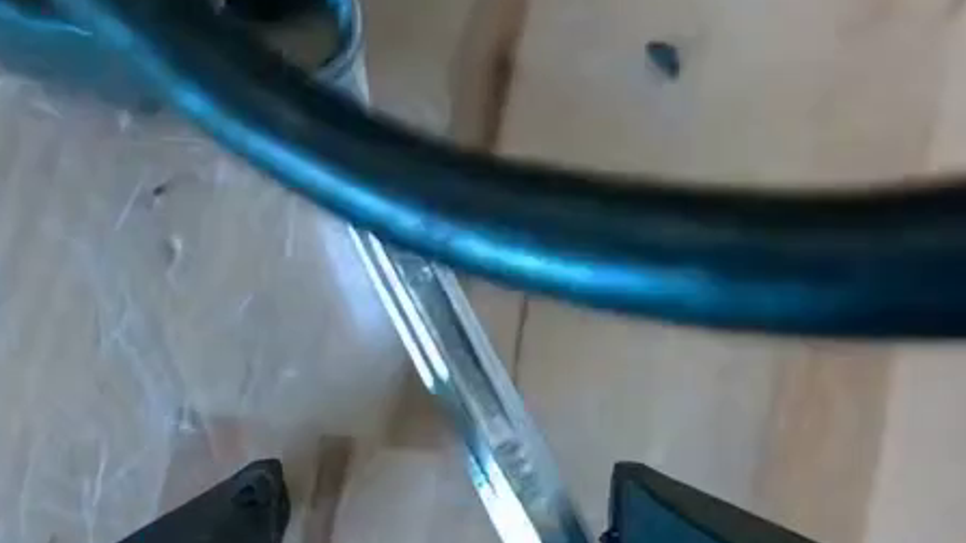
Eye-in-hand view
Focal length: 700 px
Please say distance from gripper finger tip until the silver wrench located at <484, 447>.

approximately 0.4 in

